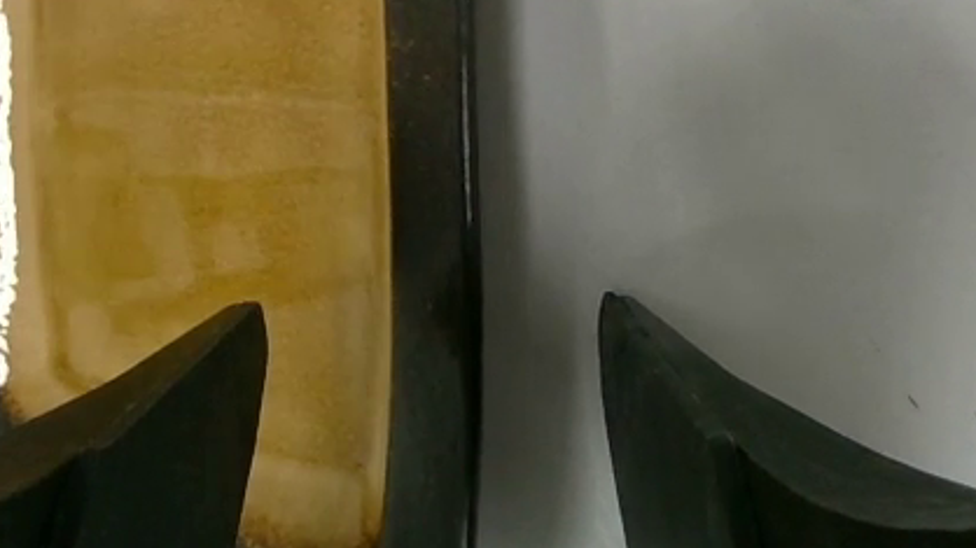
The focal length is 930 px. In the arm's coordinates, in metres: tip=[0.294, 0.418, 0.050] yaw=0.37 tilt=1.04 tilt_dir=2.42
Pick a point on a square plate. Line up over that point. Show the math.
Square plate: at (183, 101)
Going straight down, the gripper lands at: (434, 319)
Error right in the image: about -0.084 m
Error up in the image: about 0.042 m
Image right, in the arm's axes = (cos(yaw), sin(yaw)) = (cos(0.37), sin(0.37)) = (0.932, 0.362)
Image up, in the arm's axes = (-sin(yaw), cos(yaw)) = (-0.362, 0.932)
Move = error right * image right + error up * image up = -0.084 * (0.932, 0.362) + 0.042 * (-0.362, 0.932) = (-0.093, 0.009) m
Goal = tip + move = (0.294, 0.418) + (-0.093, 0.009) = (0.201, 0.427) m
Length of the move = sqrt((-0.093)^2 + 0.009^2) = 0.093 m
Lined up before moving (within 0.02 m)? 0.093 >= 0.02, so no
